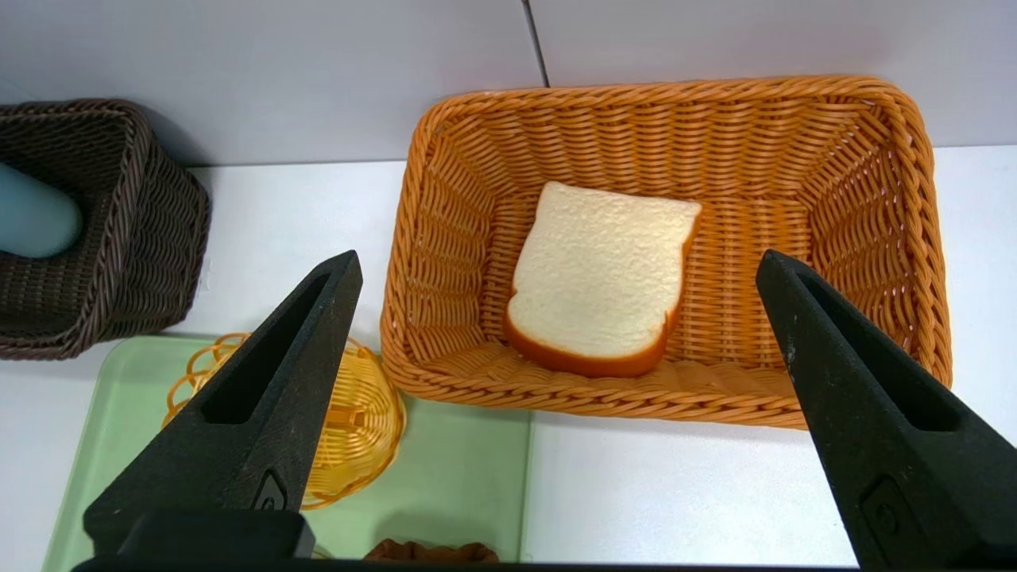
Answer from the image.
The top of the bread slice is 0.082 meters above the work surface.
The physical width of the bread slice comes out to 0.100 meters.
